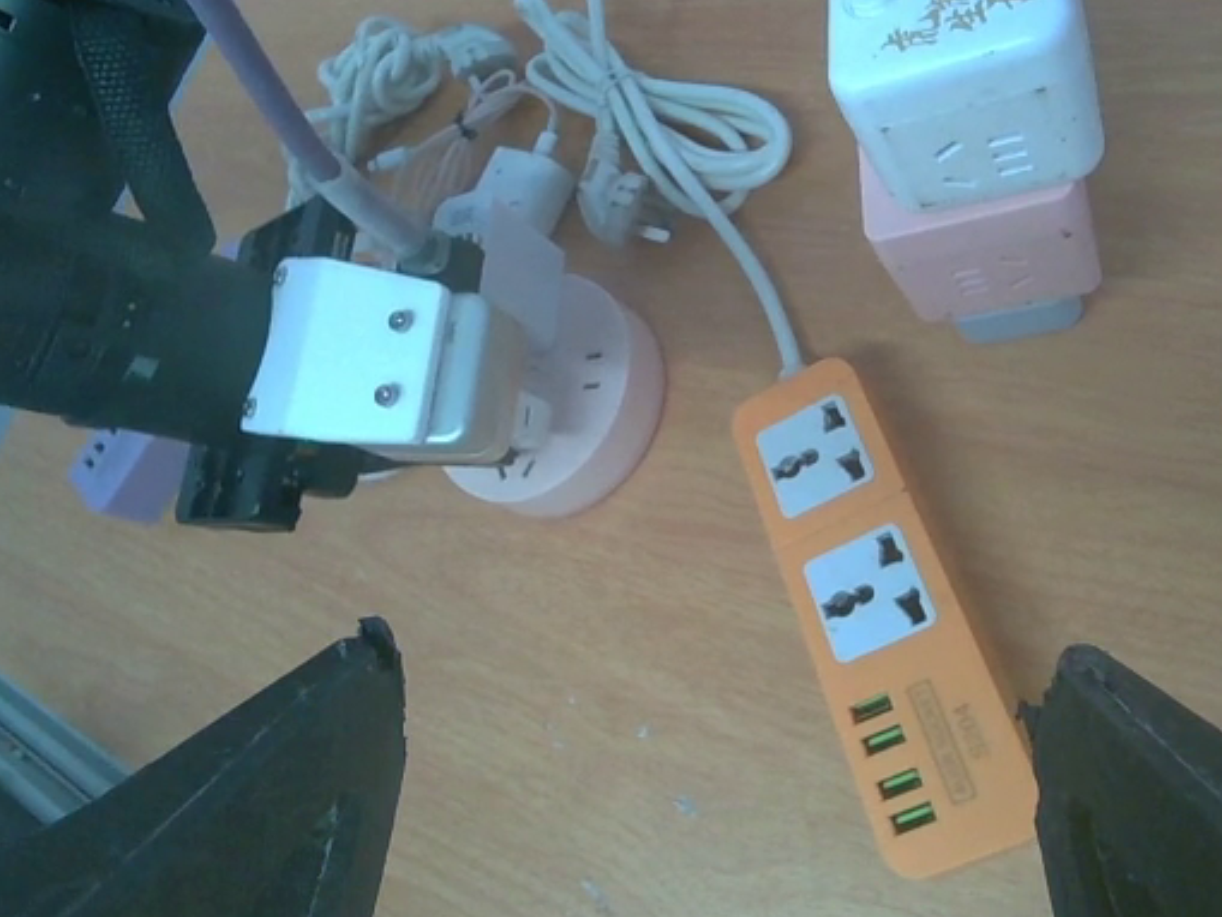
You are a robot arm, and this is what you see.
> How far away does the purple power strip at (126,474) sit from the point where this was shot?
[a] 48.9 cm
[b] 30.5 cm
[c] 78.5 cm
a
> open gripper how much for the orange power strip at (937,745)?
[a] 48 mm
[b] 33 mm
a
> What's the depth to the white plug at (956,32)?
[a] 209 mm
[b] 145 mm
a
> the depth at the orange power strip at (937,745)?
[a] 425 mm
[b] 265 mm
b
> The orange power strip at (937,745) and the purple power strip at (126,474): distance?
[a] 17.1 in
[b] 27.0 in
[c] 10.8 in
a
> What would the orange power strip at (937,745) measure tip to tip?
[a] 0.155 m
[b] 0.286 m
a
